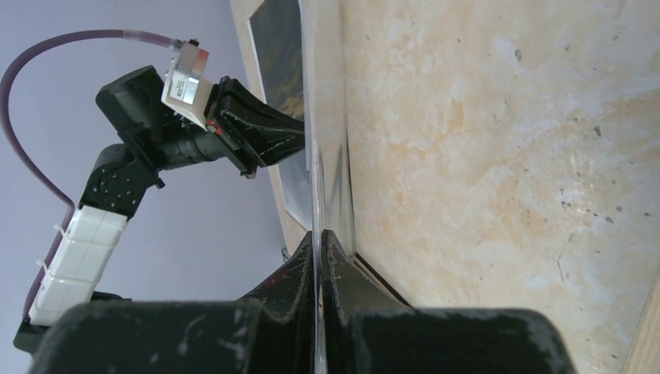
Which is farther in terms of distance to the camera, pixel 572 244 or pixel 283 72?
pixel 283 72

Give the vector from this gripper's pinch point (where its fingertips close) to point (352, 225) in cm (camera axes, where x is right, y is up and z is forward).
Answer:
(3.3, -2.8, 30.5)

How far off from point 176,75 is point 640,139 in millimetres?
325

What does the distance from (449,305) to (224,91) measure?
306 mm

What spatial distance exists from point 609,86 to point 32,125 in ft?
3.156

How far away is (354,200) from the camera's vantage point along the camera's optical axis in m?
0.420

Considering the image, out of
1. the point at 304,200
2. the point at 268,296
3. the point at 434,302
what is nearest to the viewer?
the point at 268,296

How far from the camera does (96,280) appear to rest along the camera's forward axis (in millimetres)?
428

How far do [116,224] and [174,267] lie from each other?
1.618 ft

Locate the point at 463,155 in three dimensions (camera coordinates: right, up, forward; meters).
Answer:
(0.093, 0.024, 0.234)

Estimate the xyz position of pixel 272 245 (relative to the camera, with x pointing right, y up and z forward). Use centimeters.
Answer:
(-16.4, -15.6, 94.6)

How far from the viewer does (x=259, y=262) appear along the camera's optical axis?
936 millimetres

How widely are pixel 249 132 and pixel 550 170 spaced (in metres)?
0.290

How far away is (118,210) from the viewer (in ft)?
1.304

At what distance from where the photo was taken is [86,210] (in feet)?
1.258

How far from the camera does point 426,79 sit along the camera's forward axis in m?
0.249

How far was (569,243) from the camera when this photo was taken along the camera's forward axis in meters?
0.179

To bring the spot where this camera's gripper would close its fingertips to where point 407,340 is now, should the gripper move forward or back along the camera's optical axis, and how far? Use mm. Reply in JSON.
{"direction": "back", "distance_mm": 118}

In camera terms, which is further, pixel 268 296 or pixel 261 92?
pixel 261 92

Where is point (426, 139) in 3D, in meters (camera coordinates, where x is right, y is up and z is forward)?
(0.076, 0.039, 0.266)

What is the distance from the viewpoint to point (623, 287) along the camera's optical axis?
0.159 metres

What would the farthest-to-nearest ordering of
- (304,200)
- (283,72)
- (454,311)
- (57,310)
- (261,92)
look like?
(261,92) > (304,200) > (283,72) > (57,310) > (454,311)

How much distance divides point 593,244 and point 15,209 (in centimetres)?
98.3

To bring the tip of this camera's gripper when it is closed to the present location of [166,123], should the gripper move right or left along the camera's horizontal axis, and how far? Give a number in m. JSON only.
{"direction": "left", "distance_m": 0.186}

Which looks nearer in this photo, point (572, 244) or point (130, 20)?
point (572, 244)

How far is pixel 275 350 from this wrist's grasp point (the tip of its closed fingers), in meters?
0.103

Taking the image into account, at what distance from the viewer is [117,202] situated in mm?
392
